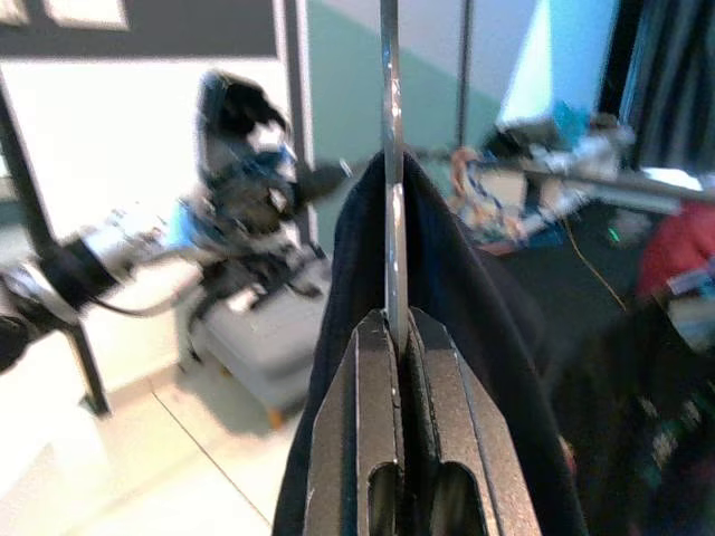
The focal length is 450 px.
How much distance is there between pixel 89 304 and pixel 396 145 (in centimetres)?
34.9

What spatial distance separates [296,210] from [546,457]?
252mm

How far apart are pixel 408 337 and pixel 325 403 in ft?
0.07

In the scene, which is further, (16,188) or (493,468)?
(16,188)

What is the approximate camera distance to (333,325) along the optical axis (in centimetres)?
12.1

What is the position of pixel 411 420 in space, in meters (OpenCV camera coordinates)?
(0.009, 0.027, 0.077)

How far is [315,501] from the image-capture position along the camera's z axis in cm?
5.8

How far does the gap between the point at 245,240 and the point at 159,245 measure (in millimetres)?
86

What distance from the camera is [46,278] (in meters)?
0.34

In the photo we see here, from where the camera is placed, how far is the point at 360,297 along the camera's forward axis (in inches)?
4.68

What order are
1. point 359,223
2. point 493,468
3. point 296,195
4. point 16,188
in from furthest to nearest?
1. point 16,188
2. point 296,195
3. point 359,223
4. point 493,468

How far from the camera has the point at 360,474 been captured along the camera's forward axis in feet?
0.20

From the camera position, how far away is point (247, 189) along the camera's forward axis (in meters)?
0.31

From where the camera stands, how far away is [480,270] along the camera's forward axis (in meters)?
0.12

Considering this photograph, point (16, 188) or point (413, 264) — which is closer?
point (413, 264)

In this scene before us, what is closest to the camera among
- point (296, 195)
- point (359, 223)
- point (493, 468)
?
point (493, 468)

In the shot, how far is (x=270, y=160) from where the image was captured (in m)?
0.31

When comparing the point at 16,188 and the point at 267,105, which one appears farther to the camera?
the point at 16,188

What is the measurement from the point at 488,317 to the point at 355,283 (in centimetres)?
3.5

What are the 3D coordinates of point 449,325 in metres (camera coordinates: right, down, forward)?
(0.024, 0.016, 0.116)

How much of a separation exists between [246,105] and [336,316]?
0.26 metres

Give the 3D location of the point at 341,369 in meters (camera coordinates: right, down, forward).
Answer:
(-0.003, 0.018, 0.078)

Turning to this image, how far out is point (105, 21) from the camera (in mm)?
905
